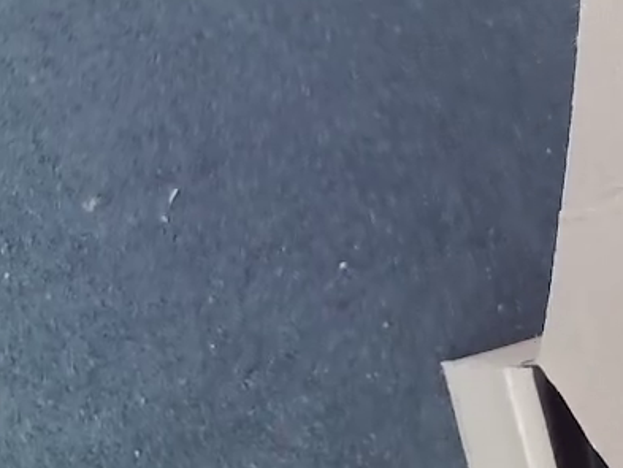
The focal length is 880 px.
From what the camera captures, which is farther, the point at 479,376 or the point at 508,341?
the point at 508,341

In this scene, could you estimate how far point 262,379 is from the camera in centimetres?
26.0

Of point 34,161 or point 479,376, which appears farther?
point 34,161

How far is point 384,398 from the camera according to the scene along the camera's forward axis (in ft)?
0.852

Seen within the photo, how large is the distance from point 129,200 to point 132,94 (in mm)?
35

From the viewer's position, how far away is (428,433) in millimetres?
258

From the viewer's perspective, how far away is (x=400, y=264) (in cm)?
26.6

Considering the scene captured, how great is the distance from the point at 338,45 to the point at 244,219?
0.210 ft

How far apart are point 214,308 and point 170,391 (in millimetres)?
29

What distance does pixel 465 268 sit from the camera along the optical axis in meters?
0.266

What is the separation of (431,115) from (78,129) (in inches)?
4.44

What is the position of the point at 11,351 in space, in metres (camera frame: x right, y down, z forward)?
(-0.094, 0.037, 0.259)

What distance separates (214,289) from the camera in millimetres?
264

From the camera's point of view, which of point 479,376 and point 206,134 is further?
point 206,134

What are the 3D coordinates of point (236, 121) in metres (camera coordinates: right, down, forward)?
(-0.023, -0.035, 0.272)

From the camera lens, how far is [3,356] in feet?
0.849

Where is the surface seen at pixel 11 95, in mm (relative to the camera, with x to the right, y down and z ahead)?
(-99, -45, 272)

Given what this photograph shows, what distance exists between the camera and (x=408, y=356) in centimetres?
26.2

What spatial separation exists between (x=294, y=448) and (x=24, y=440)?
0.278ft

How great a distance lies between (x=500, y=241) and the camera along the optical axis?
0.879ft

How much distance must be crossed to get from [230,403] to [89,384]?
44mm
